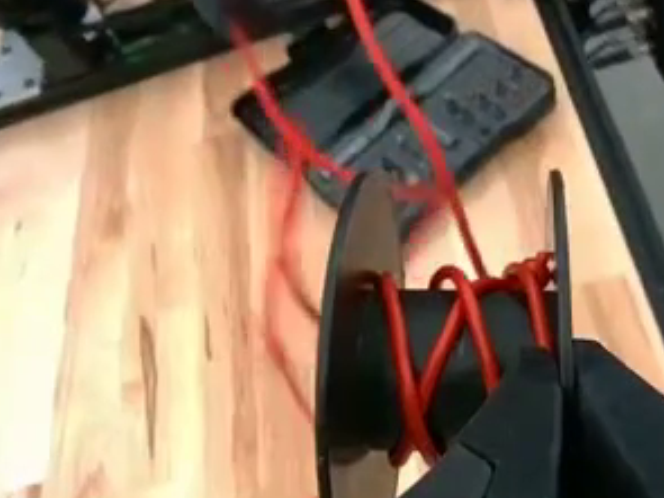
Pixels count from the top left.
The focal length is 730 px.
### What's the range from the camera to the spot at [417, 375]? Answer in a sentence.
The camera sees the spot at [417, 375] at a depth of 11.8 cm.

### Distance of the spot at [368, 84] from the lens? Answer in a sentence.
In this image, the depth of the spot at [368, 84] is roughly 53.1 cm.

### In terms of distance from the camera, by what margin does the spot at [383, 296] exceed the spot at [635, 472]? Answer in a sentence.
Compared with the spot at [635, 472], the spot at [383, 296] is farther from the lens by 6.3 cm.

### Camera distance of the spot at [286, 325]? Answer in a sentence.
Seen from the camera, the spot at [286, 325] lies at a depth of 45.9 cm.

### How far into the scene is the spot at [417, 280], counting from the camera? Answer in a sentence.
In camera coordinates, the spot at [417, 280] has a depth of 43.9 cm.

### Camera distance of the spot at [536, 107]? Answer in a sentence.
From the viewpoint of this photo, the spot at [536, 107] is 45.4 cm away.

